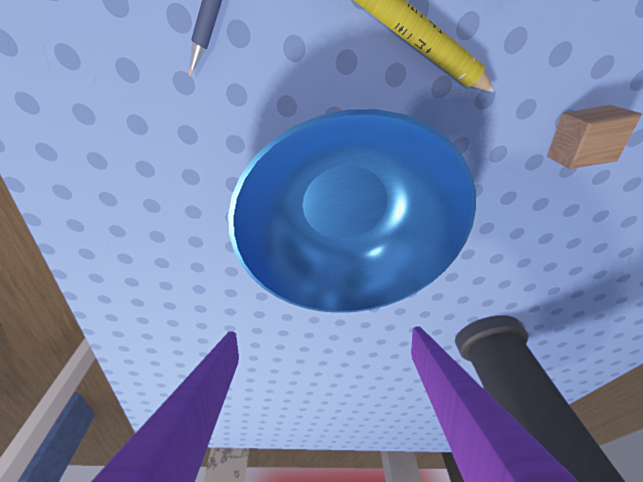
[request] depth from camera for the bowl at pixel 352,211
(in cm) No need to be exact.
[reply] Along the camera's viewing axis, the bowl at pixel 352,211 is 25 cm out.
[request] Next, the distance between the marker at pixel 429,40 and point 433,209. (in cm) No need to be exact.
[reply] The straight-line distance between the marker at pixel 429,40 and point 433,209 is 12 cm.
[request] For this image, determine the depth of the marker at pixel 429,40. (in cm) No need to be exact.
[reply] The distance from the camera to the marker at pixel 429,40 is 17 cm.
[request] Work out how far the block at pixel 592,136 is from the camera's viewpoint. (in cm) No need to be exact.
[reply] The block at pixel 592,136 sits 19 cm from the camera.
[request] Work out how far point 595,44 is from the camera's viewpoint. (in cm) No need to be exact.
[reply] The distance between the lens and point 595,44 is 18 cm.
